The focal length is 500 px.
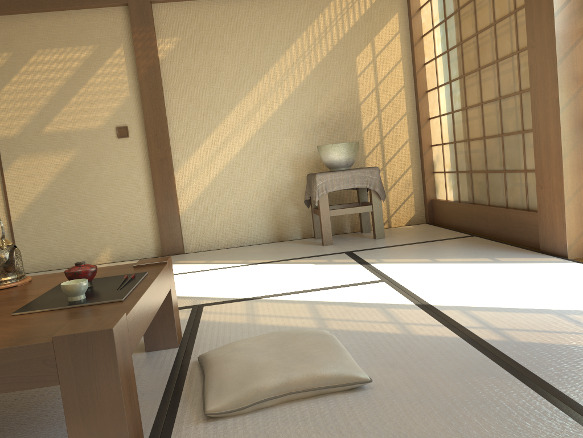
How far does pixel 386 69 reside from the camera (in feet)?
15.5

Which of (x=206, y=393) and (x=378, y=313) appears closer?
(x=206, y=393)

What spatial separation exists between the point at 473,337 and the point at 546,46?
1838mm

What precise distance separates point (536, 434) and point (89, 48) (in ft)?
14.7

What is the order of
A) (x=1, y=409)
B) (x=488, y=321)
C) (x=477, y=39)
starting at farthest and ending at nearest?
(x=477, y=39), (x=488, y=321), (x=1, y=409)

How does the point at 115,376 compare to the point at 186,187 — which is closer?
the point at 115,376

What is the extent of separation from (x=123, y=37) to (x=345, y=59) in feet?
6.55

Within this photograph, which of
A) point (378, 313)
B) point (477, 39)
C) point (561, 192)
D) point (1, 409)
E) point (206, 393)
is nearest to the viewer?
point (206, 393)

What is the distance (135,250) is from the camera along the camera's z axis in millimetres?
4612

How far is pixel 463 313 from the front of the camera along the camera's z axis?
204cm

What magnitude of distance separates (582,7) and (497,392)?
7.49 feet

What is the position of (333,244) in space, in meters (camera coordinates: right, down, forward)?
(0.35, 0.21, 4.15)

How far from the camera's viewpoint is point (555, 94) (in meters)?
2.72

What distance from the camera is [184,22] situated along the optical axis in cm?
448

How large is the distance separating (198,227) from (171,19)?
186cm

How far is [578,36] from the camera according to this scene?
8.80ft

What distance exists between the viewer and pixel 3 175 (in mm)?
4431

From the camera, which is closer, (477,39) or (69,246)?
(477,39)

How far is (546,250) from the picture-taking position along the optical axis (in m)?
2.98

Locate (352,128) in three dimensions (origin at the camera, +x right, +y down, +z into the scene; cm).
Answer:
(57, -84, 472)

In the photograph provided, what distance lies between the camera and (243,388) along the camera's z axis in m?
1.42

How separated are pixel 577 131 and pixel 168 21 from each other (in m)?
3.40

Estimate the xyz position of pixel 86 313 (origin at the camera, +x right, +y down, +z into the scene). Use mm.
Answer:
(-532, 246, 1309)
